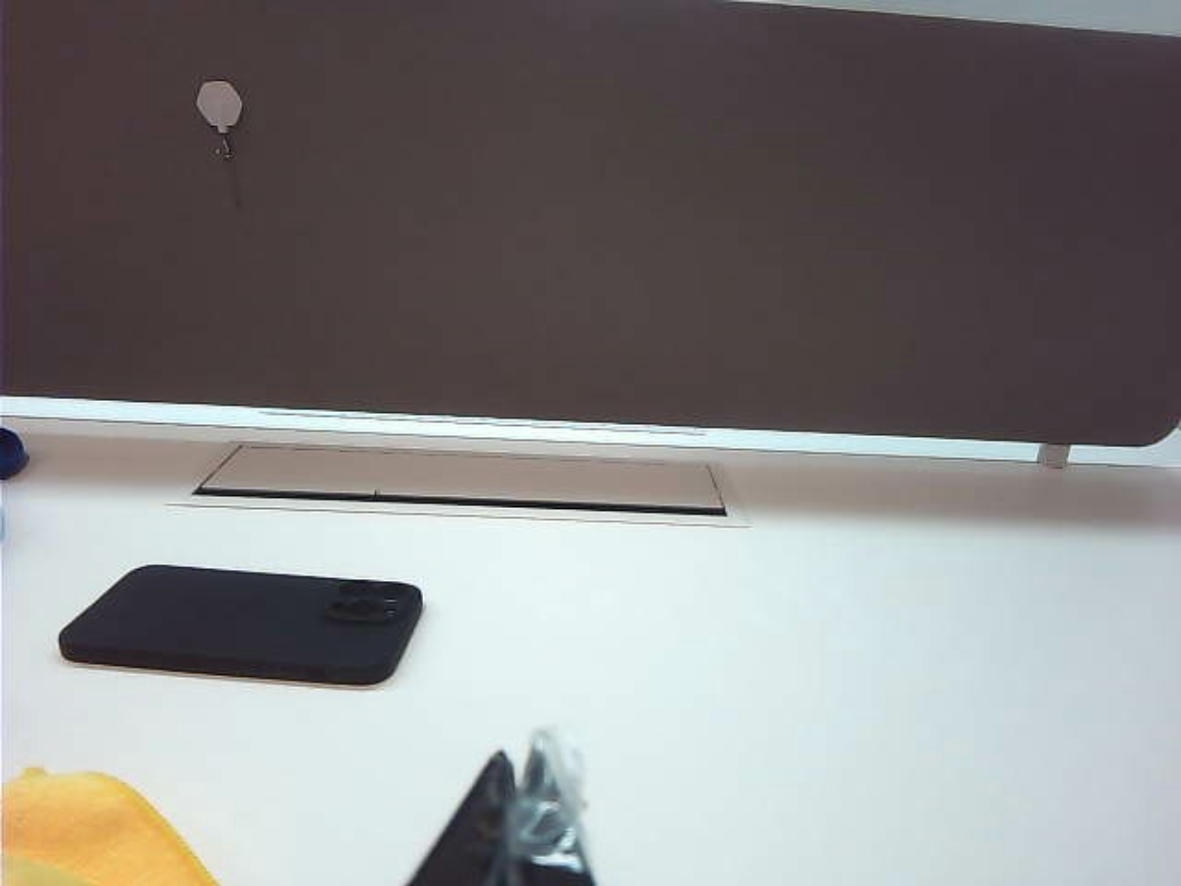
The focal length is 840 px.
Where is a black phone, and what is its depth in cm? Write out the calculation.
Pixel: (190, 619)
Edges: (83, 612), (411, 636)
Size in the image = √((411 − 83)² + (636 − 612)²) = 329 px
Physical size ≈ 16.6 cm
Depth = focal length × physical size / size in the image = 840 × 16.6 / 329 = 42.4 cm
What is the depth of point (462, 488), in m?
0.619
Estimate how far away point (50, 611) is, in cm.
43.8
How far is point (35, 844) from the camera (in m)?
0.284
